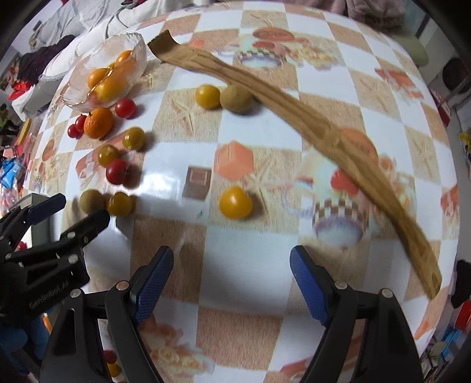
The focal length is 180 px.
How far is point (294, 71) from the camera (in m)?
0.140
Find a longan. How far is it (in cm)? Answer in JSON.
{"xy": [236, 99], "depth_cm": 12.3}
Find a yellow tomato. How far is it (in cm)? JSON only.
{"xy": [235, 202], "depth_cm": 11.4}
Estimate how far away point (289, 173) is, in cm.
12.8
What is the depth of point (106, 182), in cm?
14.9
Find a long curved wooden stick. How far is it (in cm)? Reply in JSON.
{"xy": [309, 124], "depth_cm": 12.2}
